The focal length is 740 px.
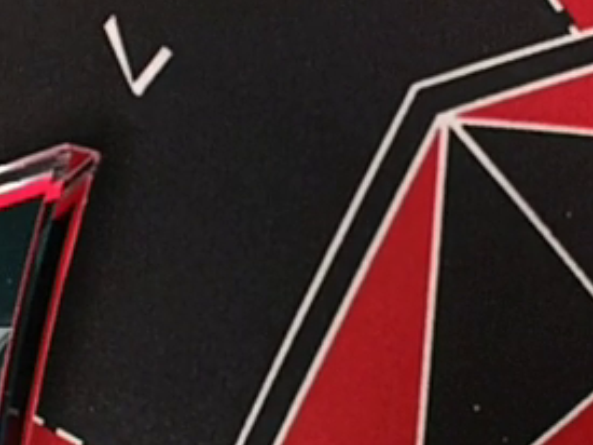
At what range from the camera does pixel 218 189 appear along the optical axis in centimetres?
10.6

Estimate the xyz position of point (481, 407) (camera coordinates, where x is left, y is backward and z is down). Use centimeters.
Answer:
(-2.5, -9.6, 2.5)

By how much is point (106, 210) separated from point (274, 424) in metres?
0.041

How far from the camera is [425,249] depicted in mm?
99

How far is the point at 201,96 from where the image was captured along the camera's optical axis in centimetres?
10.8

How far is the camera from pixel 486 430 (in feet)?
0.312

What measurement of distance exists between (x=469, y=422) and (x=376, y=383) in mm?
14

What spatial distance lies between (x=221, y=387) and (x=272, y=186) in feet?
0.097

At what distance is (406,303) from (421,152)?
0.82 inches

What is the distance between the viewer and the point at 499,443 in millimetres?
95

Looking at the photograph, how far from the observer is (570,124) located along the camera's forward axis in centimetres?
9.5

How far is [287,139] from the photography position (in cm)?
10.4

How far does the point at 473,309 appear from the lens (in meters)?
0.097

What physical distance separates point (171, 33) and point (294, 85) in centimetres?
2.2

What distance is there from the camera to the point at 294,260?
0.337 feet

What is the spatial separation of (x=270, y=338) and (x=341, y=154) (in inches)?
1.08

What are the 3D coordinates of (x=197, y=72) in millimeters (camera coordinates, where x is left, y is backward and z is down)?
(15, -108, -22)

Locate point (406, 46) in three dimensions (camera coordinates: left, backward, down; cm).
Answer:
(-1.5, -10.1, -2.5)
